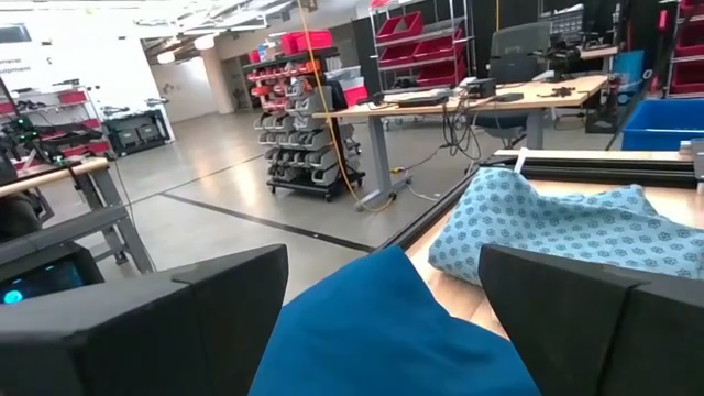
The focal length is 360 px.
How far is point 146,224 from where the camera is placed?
3157 millimetres

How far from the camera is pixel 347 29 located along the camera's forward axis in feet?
17.053

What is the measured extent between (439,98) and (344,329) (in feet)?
6.817

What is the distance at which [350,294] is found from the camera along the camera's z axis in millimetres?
271

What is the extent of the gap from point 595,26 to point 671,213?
3.981 m

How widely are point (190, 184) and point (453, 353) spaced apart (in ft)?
14.730

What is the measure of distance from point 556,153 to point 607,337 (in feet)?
2.507

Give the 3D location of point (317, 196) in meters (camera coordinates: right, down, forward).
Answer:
(-0.332, -0.041, 3.157)

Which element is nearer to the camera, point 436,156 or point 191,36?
point 436,156

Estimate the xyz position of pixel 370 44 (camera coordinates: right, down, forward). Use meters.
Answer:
(0.210, -2.155, 4.890)

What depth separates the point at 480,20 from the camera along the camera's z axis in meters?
4.291

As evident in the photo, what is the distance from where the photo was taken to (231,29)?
5312 mm

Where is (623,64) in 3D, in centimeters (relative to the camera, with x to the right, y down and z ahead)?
(246.0, -125.3, 322.8)

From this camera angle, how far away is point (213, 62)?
5720 millimetres

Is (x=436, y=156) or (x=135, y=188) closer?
(x=436, y=156)

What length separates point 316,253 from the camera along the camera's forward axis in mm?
2218

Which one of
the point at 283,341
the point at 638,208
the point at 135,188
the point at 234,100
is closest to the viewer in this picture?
the point at 283,341

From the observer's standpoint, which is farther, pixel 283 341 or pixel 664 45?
pixel 664 45

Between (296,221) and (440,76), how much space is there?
2.853 m

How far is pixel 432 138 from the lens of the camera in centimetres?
412.6

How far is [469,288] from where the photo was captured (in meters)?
0.392

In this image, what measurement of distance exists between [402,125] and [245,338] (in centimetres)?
490.1

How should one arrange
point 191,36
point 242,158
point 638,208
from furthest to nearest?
point 191,36 → point 242,158 → point 638,208
